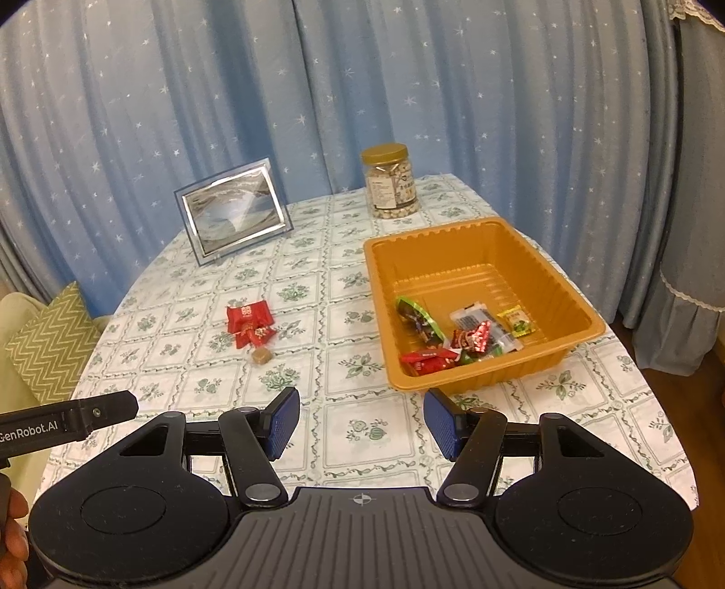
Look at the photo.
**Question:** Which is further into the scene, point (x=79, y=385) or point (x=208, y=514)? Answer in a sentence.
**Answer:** Of point (x=79, y=385) and point (x=208, y=514), the more distant from the viewpoint is point (x=79, y=385).

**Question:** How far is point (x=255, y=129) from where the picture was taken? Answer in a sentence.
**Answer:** Seen from the camera, point (x=255, y=129) lies at a depth of 32.4 in.

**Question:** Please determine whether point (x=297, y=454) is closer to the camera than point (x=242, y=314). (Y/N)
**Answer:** Y.

